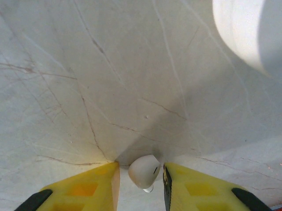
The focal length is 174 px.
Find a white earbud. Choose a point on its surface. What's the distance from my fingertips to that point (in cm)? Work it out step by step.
Where the fingertips would meet: at (141, 171), depth ≈ 9.3 cm
White earbud: at (142, 170), depth ≈ 8.4 cm
Ahead = object depth - fingertip depth = 8.4 - 9.3 = -0.9 cm
Right of the fingertips ≈ 0.0 cm
Down from the fingertips ≈ -0.4 cm
Straight-line distance = sqrt(ahead^2 + right^2 + down^2) = sqrt((-0.9)^2 + 0.0^2 + (-0.4)^2) = 1.0 cm
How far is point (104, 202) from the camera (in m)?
0.059
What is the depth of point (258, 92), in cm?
7.1
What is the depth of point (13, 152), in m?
0.077
